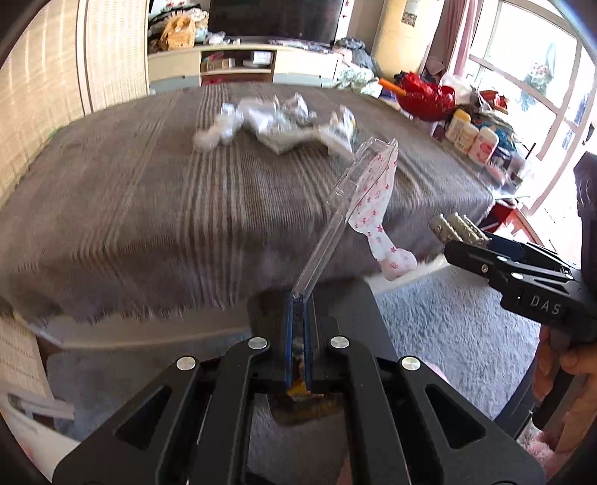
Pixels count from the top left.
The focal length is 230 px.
distance camera to pixel (372, 53): 145.3 centimetres
distance camera to pixel (305, 191): 22.8 centimetres
distance camera to pixel (474, 157): 44.9 centimetres
distance camera to pixel (124, 300): 20.5 centimetres
distance camera to pixel (155, 315): 25.2 centimetres
distance camera to pixel (134, 120): 31.0 centimetres
direct distance pixel (372, 53)–pixel (134, 120): 206.8 centimetres
